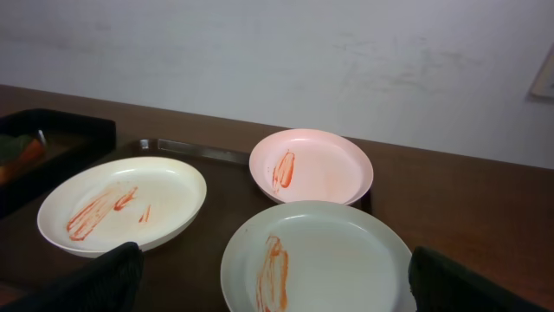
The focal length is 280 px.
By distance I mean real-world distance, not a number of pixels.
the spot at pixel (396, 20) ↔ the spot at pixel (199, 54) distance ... 400 mm.
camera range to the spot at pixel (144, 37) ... 621 mm.
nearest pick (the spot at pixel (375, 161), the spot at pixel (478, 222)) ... The spot at pixel (478, 222).
